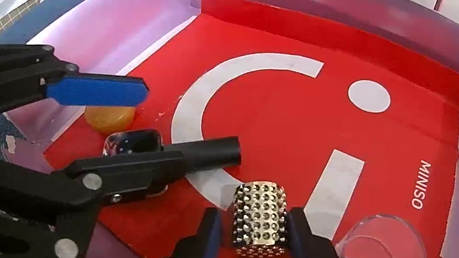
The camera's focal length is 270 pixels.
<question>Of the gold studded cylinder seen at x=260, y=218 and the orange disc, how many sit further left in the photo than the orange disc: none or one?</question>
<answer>None</answer>
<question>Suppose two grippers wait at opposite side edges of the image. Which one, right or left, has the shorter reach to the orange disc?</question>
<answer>Left</answer>
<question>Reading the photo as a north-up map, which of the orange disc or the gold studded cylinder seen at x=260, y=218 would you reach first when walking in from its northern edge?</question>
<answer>The orange disc</answer>
